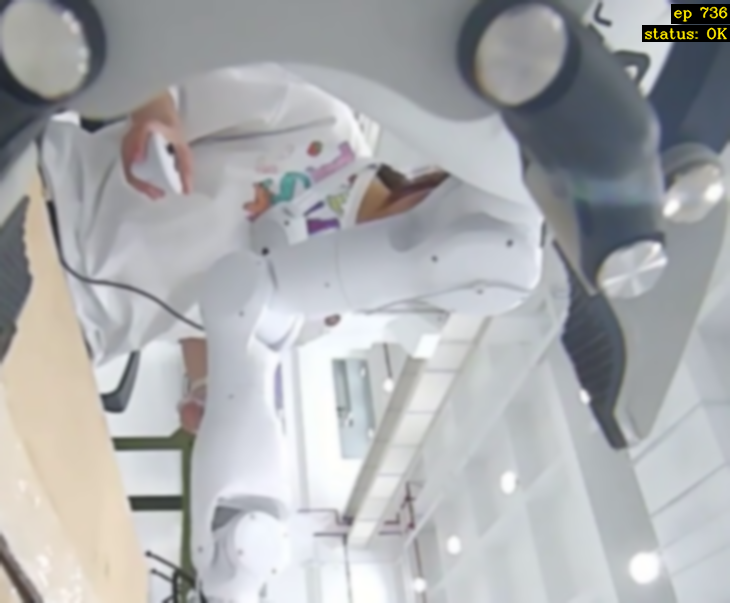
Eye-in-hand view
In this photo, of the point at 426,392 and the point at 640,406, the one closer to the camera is the point at 640,406.
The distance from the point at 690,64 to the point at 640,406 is 1.9 in.
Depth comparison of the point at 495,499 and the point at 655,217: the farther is the point at 495,499.
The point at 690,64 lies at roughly 3.5 in from the camera.
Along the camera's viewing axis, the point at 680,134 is 3.5 in out.
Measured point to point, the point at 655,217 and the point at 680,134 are 0.4 in apart.
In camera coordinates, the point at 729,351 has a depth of 195.2 in.
